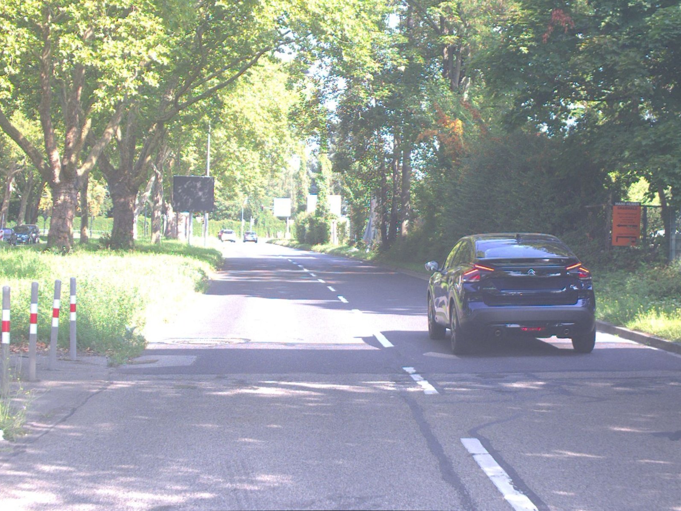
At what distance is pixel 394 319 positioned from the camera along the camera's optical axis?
82.9 ft

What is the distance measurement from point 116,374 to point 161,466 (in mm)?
6355

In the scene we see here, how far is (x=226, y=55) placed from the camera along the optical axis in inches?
2175

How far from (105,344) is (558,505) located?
11.2 m

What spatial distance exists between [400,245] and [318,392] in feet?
178

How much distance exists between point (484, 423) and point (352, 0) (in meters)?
35.3

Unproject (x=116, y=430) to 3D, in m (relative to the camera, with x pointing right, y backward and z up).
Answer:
(-1.71, -11.10, -1.32)

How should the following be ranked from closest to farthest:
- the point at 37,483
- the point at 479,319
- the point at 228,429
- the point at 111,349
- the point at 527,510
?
the point at 527,510, the point at 37,483, the point at 228,429, the point at 479,319, the point at 111,349

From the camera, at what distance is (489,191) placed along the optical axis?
3879 cm

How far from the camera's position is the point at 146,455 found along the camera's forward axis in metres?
9.99

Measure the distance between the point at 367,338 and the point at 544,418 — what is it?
29.9 ft

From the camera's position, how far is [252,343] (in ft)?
65.6

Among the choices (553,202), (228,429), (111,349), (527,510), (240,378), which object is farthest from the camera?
(553,202)

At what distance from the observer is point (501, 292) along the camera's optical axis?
17.3 m

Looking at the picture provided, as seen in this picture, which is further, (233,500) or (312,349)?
(312,349)

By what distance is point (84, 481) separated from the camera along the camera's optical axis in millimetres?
8895

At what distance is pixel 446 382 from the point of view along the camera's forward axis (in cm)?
1464

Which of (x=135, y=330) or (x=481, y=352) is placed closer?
(x=481, y=352)

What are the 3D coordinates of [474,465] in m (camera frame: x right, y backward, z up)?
(0.88, -9.56, -1.37)

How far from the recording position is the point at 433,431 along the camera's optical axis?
36.3 ft

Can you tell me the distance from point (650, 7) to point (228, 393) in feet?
54.3

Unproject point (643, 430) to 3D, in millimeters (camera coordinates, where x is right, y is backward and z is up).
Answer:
(2319, -11197, -1329)

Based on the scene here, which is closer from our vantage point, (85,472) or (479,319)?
(85,472)
